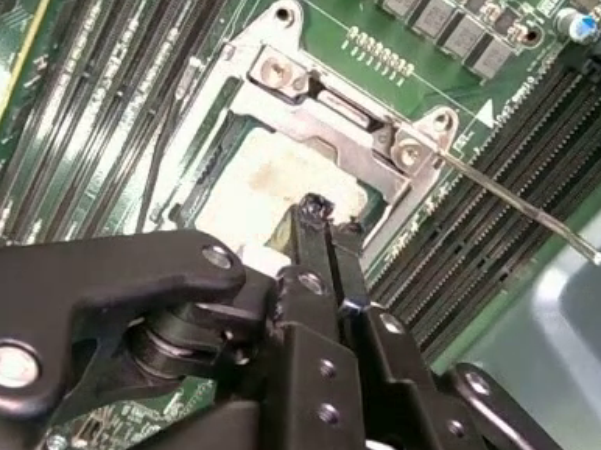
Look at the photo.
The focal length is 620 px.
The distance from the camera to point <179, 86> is 18 centimeters.
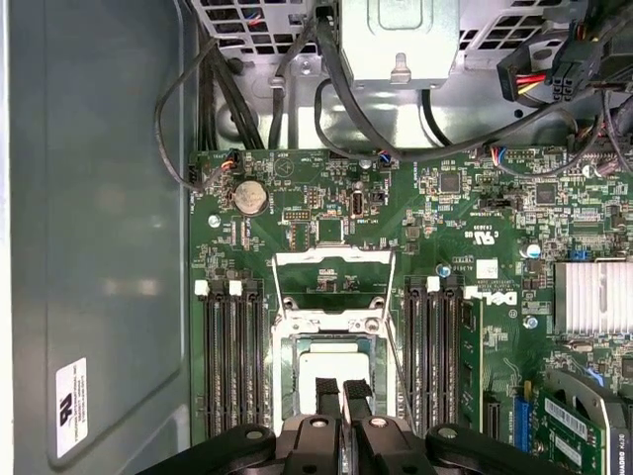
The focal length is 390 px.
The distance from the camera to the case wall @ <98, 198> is 16 centimeters.
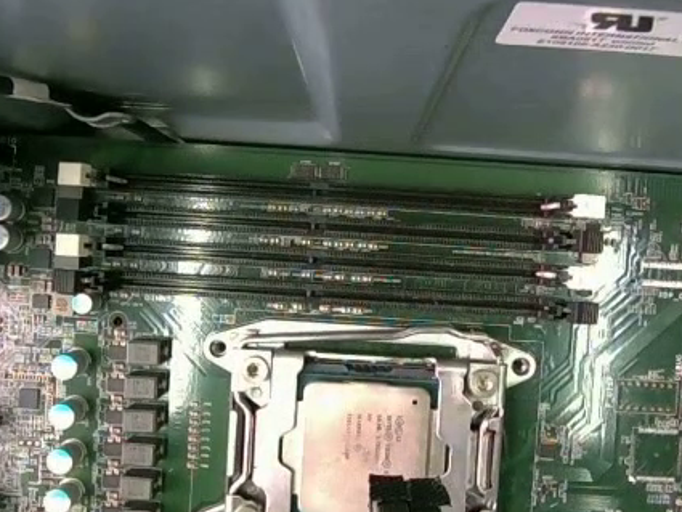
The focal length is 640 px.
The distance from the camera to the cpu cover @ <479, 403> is 19 centimeters.
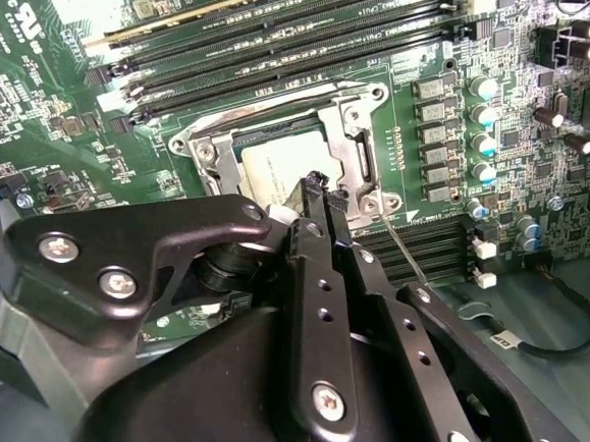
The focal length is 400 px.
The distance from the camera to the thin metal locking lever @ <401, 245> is 19 centimeters.
